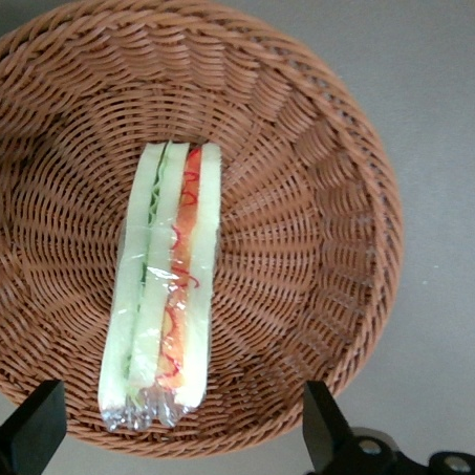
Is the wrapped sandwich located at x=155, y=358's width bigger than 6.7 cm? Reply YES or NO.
NO.
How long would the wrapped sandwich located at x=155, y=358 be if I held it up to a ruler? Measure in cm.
15.7 cm.
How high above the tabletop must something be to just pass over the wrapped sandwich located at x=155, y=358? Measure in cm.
13.3 cm.
